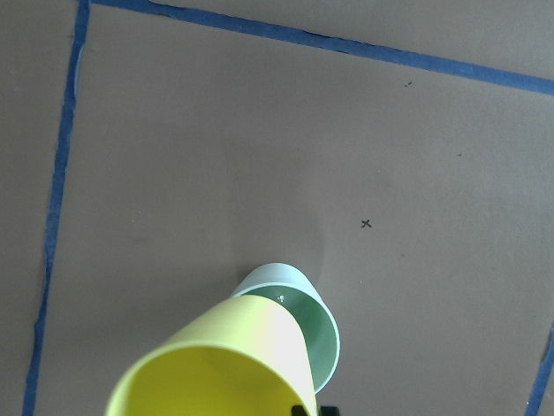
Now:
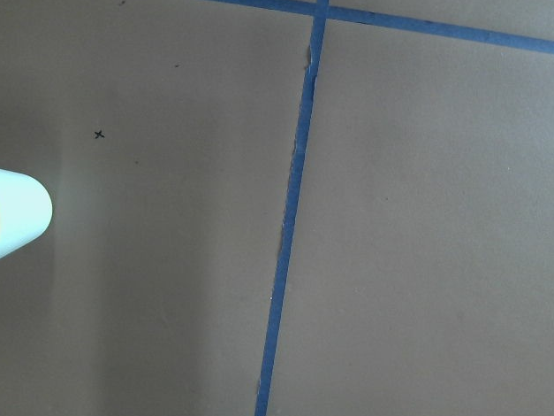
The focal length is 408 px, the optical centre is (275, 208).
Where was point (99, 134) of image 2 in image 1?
[366, 223]
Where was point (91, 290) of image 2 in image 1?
[339, 384]
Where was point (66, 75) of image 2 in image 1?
[338, 160]
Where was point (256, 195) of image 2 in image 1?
[527, 295]
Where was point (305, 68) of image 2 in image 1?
out of view
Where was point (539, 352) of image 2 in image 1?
out of view
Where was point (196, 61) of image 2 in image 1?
[481, 151]
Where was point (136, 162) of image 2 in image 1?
[403, 255]
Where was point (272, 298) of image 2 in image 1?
[529, 402]
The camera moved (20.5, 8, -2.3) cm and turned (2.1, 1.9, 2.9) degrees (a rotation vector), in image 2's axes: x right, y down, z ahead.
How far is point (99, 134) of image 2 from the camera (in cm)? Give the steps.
In image 1: (366, 223)
Lens distortion: small
Corrected for the turn = (366, 223) rotated by (-2.1, -1.9, -2.9) degrees = (353, 234)
Disparity in x = 353 - 99 = 254 px
Pixels from centre = 353 - 275 = 78 px
Depth = (focal length * move right - pixels from centre * move ahead) / disparity = (408 * 20.5 - 78 * (-2.3)) / 254 = (8364 - (-179.4)) / 254 = 8543.4 / 254 = 33.6 cm
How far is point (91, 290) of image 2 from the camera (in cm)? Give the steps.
In image 1: (339, 384)
Lens distortion: small
Corrected for the turn = (339, 384) rotated by (-2.1, -1.9, -2.9) degrees = (335, 398)
Disparity in x = 335 - 91 = 244 px
Pixels from centre = 335 - 275 = 60 px
Depth = (focal length * move right - pixels from centre * move ahead) / disparity = (408 * 20.5 - 60 * (-2.3)) / 244 = (8364 - (-138)) / 244 = 8502 / 244 = 34.8 cm
